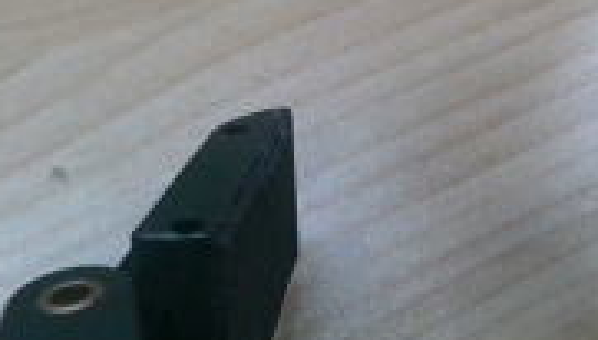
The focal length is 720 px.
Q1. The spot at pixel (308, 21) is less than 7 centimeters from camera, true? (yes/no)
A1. no

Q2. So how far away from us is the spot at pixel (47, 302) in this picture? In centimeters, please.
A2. 7.0 centimeters.

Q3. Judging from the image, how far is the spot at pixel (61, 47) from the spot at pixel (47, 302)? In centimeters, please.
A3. ~8.3 centimeters

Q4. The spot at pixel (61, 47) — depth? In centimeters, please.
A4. The depth is 14.2 centimeters.

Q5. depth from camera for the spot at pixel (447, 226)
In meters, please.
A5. 0.122 meters.

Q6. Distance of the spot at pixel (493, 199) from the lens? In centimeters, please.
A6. The camera is 12.3 centimeters from the spot at pixel (493, 199).

